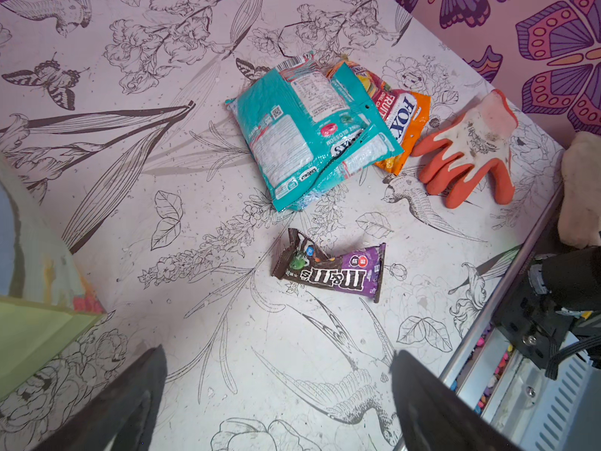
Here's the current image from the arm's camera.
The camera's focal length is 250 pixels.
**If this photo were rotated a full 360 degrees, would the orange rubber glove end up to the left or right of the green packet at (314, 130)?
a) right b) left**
a

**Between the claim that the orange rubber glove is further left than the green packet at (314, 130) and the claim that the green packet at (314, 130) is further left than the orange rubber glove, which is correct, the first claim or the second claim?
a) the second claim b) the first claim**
a

